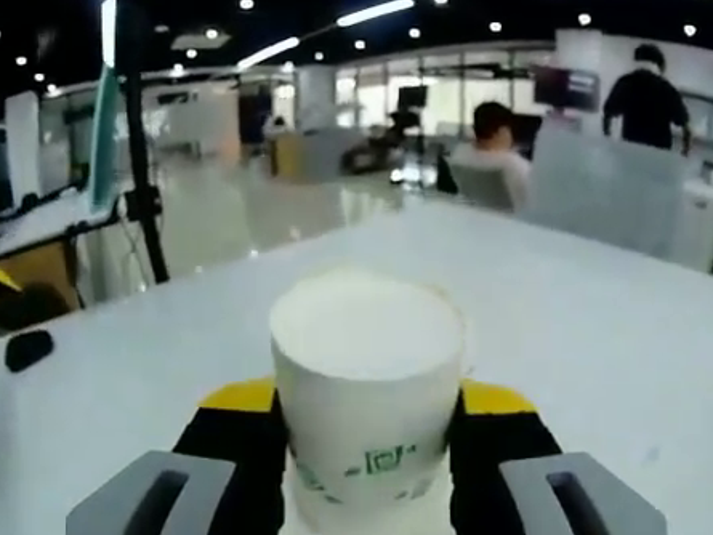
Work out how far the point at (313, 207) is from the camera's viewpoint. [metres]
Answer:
Maybe 4.193 m.
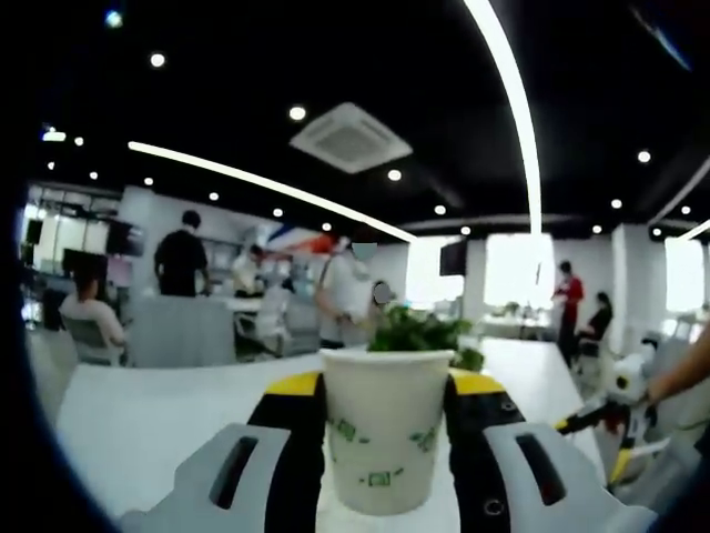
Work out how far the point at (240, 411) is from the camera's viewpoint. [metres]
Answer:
Maybe 0.466 m.
